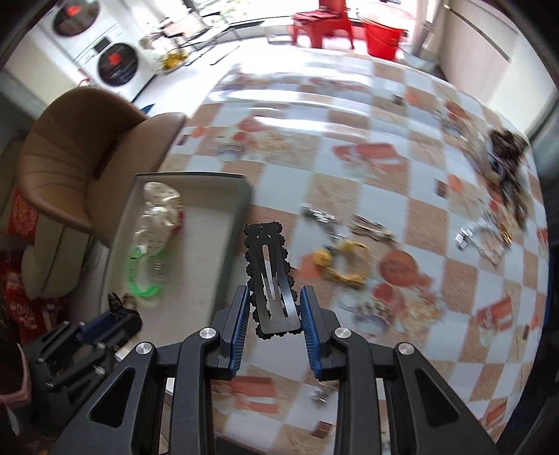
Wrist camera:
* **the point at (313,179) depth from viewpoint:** 11in
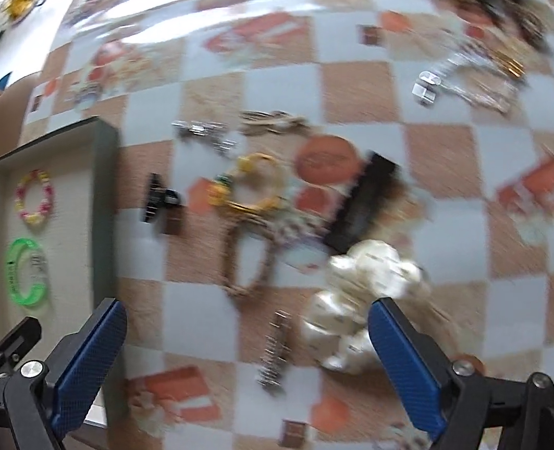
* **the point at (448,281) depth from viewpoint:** 9in
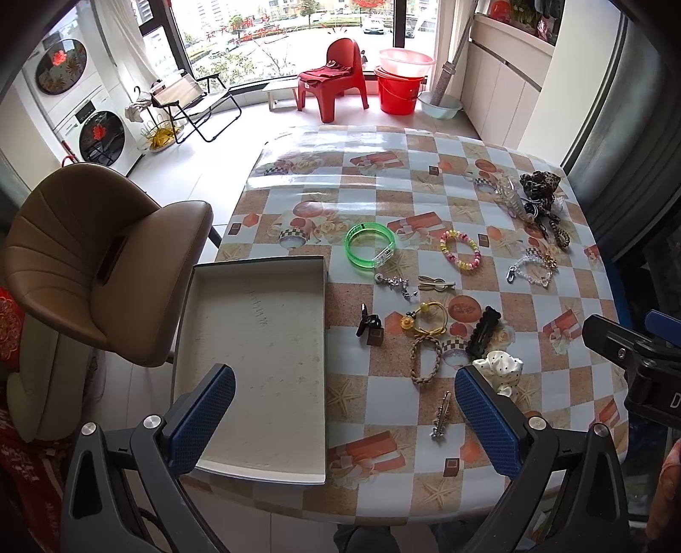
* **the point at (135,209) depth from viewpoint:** 24in
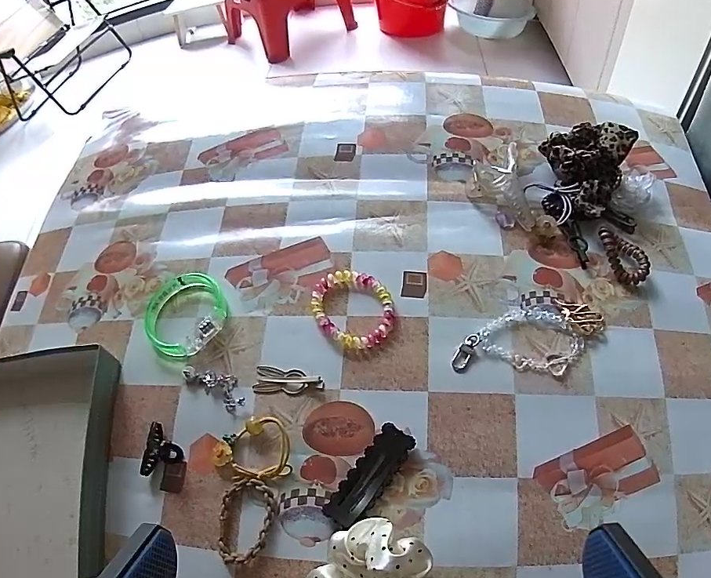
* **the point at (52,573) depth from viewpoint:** 11in
